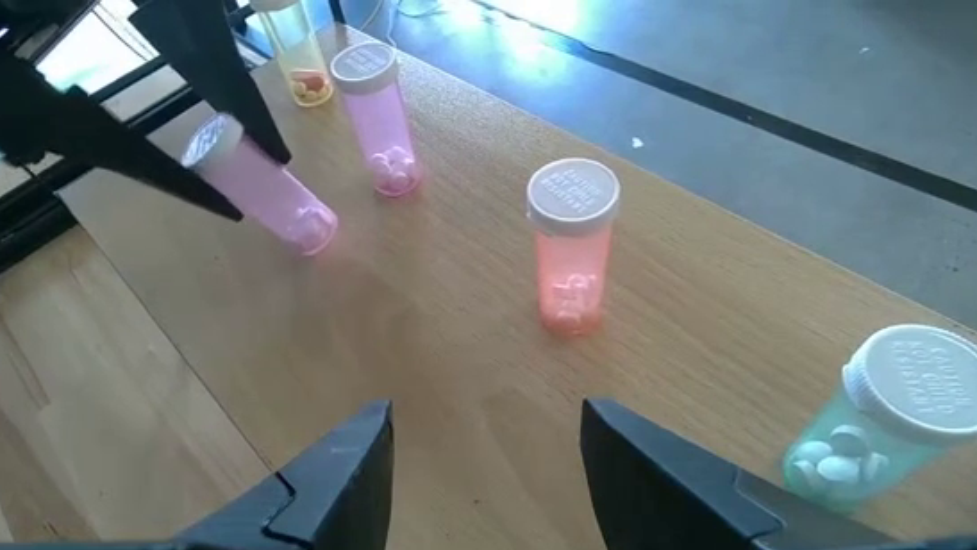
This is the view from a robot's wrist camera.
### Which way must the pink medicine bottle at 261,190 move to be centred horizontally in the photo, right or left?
right

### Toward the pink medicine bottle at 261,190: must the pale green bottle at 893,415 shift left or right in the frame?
left

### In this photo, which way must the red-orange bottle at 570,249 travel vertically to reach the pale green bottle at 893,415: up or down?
down

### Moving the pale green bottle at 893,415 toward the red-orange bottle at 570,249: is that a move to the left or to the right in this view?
left

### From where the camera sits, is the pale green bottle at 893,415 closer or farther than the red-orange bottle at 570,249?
closer

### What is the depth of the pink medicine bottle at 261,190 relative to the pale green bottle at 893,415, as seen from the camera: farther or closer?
farther

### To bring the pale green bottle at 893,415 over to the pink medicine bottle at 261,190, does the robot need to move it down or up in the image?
up

